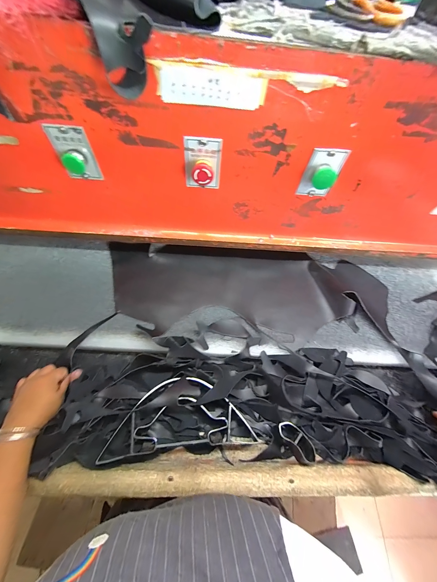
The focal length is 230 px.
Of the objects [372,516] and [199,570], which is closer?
[199,570]

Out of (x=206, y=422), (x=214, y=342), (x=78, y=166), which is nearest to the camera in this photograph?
(x=78, y=166)

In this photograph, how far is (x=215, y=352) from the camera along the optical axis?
1.606ft

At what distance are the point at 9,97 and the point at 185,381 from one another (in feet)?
1.656

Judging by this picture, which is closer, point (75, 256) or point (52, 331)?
point (52, 331)

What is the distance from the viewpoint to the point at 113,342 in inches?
18.97

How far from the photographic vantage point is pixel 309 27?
27.3 cm

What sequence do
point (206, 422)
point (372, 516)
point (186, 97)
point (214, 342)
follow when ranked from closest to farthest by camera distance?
point (186, 97) → point (206, 422) → point (214, 342) → point (372, 516)

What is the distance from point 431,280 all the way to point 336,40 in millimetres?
618

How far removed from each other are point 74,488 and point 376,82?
0.718 m

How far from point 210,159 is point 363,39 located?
235 millimetres

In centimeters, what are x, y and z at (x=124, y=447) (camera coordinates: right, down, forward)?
(-16.2, 26.8, 39.0)

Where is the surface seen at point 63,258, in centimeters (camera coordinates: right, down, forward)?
(-38.2, -8.0, 56.2)

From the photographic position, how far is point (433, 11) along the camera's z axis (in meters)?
0.306

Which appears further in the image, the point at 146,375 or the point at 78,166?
the point at 146,375

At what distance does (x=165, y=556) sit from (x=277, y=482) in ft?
0.845

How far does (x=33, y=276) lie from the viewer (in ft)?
1.769

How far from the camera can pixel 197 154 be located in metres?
0.386

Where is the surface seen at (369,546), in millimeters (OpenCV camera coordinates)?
(740, 1250, 1111)

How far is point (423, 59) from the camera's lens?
0.272 m

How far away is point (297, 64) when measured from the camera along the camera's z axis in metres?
0.280

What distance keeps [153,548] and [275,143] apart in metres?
0.512

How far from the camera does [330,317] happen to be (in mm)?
540
